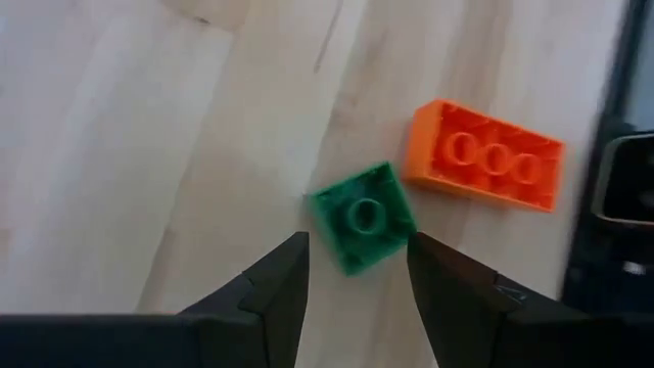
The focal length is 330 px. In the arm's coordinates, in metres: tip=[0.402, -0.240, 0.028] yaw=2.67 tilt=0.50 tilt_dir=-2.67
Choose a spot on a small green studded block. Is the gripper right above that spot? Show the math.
Small green studded block: pixel (364, 216)
Going straight down, the gripper lands at: (348, 241)
Error right in the image: about 0.006 m
Error up in the image: about 0.009 m
Image right, in the arm's axes = (cos(yaw), sin(yaw)) = (cos(2.67), sin(2.67)) = (-0.891, 0.454)
Image up, in the arm's axes = (-sin(yaw), cos(yaw)) = (-0.454, -0.891)
Move = error right * image right + error up * image up = 0.006 * (-0.891, 0.454) + 0.009 * (-0.454, -0.891) = (-0.009, -0.005) m
Goal = tip + move = (0.402, -0.240) + (-0.009, -0.005) = (0.393, -0.245) m
Length of the move = sqrt((-0.009)^2 + (-0.005)^2) = 0.010 m
Lined up (within 0.02 m)? 0.010 < 0.02, so yes
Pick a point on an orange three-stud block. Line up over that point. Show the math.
Orange three-stud block: pixel (485, 156)
Going straight down, the gripper lands at: (348, 241)
Error right in the image: about 0.057 m
Error up in the image: about 0.033 m
Image right, in the arm's axes = (cos(yaw), sin(yaw)) = (cos(2.67), sin(2.67)) = (-0.891, 0.454)
Image up, in the arm's axes = (-sin(yaw), cos(yaw)) = (-0.454, -0.891)
Move = error right * image right + error up * image up = 0.057 * (-0.891, 0.454) + 0.033 * (-0.454, -0.891) = (-0.066, -0.004) m
Goal = tip + move = (0.402, -0.240) + (-0.066, -0.004) = (0.336, -0.244) m
Length of the move = sqrt((-0.066)^2 + (-0.004)^2) = 0.066 m
Lined up already (within 0.02 m)? 0.066 >= 0.02, so no
